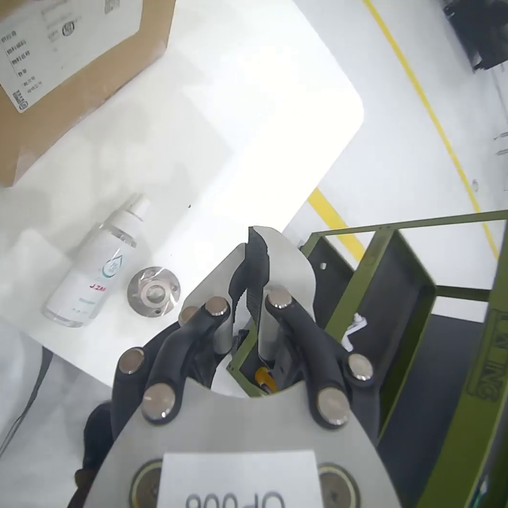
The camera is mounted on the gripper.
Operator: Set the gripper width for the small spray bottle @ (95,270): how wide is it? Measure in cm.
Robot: Roughly 4.0 centimetres.
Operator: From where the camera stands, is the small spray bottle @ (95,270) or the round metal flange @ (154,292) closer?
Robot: The small spray bottle.
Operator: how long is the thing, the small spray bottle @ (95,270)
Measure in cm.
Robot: Roughly 14.1 centimetres.
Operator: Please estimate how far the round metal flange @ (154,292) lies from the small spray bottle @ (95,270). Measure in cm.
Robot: Roughly 6.3 centimetres.
